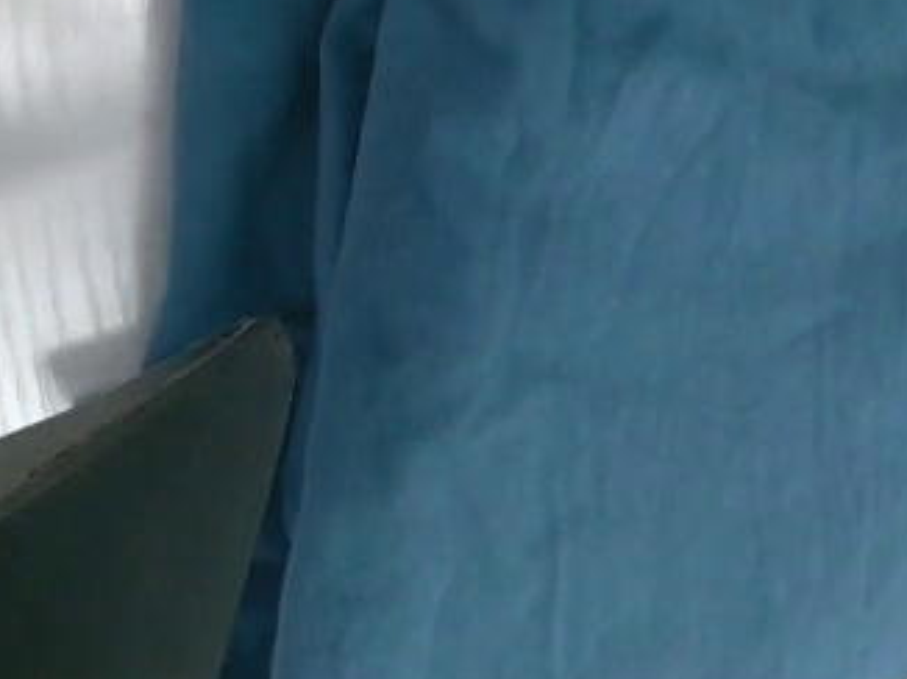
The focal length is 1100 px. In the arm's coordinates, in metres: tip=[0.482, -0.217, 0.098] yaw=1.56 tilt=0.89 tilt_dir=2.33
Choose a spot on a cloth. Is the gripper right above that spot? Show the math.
Cloth: pixel (627, 87)
Going straight down, the gripper lands at: (449, 268)
Gap right in the picture ≈ 0.038 m
Gap up in the picture ≈ 0.024 m
Picture right, in the arm's axes = (cos(yaw), sin(yaw)) = (cos(1.56), sin(1.56)) = (0.011, 1.000)
Picture up, in the arm's axes = (-sin(yaw), cos(yaw)) = (-1.000, 0.011)
Move = gap right × picture right + gap up × picture up = 0.038 × (0.011, 1.000) + 0.024 × (-1.000, 0.011) = (-0.024, 0.038) m
Goal = tip + move = (0.482, -0.217) + (-0.024, 0.038) = (0.458, -0.179) m
Length of the move = √((-0.024)² + 0.038²) = 0.045 m
Lined up (within 0.02 m)? 0.045 ≥ 0.02, so no
